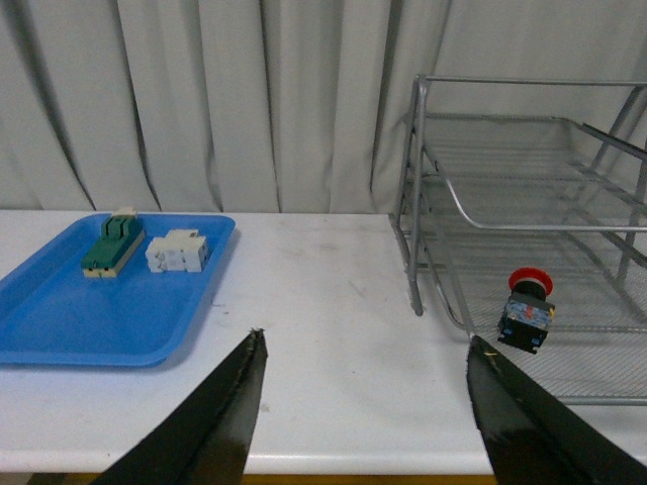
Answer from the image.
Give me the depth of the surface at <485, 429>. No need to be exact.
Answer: 9 centimetres
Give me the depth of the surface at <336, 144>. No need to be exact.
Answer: 66 centimetres
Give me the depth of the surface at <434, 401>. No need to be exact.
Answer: 40 centimetres
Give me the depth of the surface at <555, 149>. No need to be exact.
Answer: 66 centimetres
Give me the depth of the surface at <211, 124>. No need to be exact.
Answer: 64 centimetres
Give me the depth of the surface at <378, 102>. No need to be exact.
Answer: 63 centimetres
